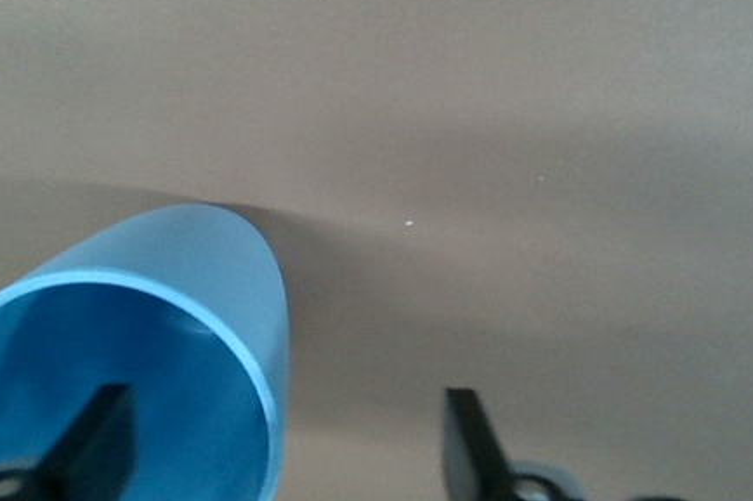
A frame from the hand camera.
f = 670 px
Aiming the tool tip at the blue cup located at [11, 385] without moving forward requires 7 centimetres left and 0 centimetres up.
